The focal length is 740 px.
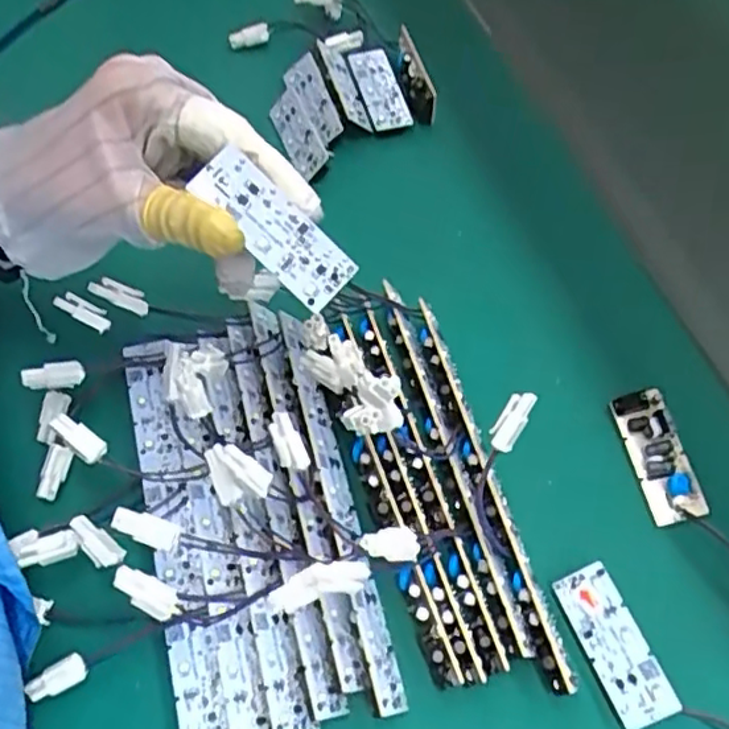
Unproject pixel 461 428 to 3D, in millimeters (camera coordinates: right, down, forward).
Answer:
(47, 31, 360)

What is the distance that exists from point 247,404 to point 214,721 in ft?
0.460

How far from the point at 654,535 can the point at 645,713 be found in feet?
0.267

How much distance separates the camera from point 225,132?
0.268 meters

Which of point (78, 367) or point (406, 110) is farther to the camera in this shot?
point (406, 110)

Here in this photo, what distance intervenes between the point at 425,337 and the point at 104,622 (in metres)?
0.204

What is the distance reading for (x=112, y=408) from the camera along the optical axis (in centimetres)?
38.0

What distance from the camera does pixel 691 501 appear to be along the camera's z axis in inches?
13.72

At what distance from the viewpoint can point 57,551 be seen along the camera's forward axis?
0.325 m

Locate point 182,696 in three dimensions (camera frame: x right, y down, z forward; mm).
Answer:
(-76, 140, 311)

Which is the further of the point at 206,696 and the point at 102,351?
the point at 102,351

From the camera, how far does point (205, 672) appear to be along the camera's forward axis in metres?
0.316

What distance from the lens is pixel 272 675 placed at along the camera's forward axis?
12.07 inches

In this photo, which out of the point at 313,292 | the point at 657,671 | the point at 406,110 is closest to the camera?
the point at 313,292

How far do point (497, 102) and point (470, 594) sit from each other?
33.1cm

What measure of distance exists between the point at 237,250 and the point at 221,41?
308mm

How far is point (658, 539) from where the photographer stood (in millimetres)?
351

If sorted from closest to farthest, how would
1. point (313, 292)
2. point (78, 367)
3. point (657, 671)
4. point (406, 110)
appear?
point (313, 292)
point (657, 671)
point (78, 367)
point (406, 110)

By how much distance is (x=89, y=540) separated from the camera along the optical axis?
12.36 inches

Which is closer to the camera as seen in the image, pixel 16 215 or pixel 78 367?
pixel 16 215

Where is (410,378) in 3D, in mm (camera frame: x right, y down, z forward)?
(23, 7, 371)

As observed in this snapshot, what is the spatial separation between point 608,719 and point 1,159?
0.335 m

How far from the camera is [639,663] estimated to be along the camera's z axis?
310mm
